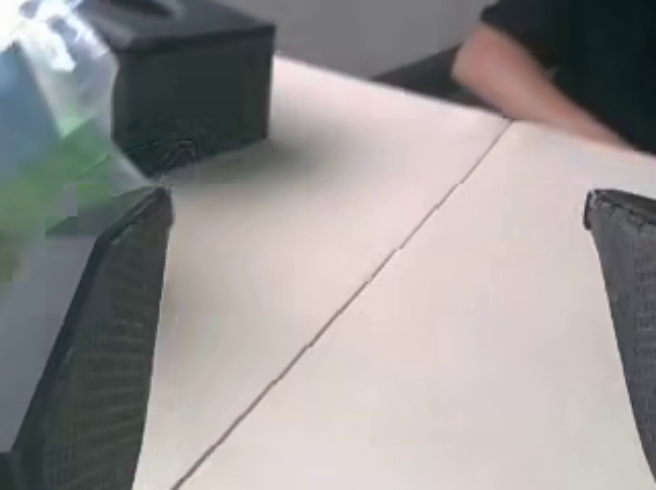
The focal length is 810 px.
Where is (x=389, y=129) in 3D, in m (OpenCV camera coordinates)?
(0.047, -0.089, 0.617)

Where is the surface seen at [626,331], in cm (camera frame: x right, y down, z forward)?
(3.5, 1.0, 9.7)

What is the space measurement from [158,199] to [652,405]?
0.199ft

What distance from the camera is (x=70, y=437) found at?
0.07m

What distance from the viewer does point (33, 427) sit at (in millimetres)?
62

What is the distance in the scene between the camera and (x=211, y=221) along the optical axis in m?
0.47

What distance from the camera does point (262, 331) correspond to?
1.272 ft

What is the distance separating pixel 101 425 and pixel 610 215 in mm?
65

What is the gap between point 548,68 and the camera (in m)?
0.95

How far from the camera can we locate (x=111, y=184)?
1.260 feet

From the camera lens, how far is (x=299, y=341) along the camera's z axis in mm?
385

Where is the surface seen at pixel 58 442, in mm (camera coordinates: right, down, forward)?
(-22, 16, 66)

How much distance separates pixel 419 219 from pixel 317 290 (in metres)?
0.11

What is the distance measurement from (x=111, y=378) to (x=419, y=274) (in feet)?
1.22

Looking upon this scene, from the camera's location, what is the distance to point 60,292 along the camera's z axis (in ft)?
0.24

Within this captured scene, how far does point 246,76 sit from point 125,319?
46.2 cm

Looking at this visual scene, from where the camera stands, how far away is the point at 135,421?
0.290ft
